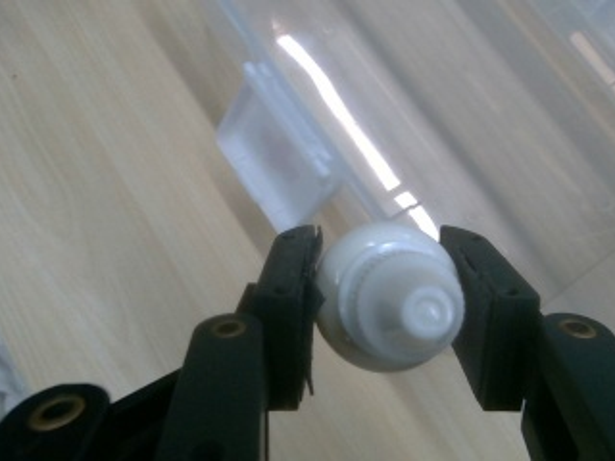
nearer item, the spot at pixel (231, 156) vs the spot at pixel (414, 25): spot at pixel (231, 156)
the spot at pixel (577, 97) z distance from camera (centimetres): 28.0
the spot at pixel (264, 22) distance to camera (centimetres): 29.7
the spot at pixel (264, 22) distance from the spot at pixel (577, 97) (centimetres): 22.7
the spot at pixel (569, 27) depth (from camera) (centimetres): 28.9
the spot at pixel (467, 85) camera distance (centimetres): 28.4
